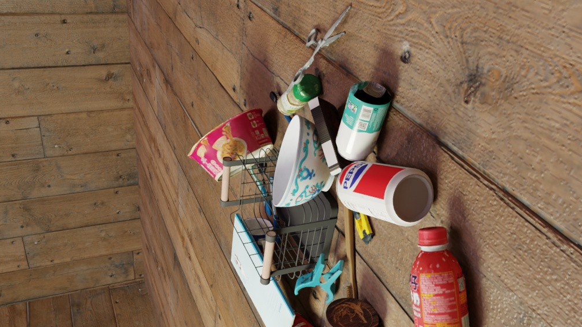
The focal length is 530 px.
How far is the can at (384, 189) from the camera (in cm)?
68.7
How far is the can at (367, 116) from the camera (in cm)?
72.1
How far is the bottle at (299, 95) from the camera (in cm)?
91.0
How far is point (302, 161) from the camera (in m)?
0.791
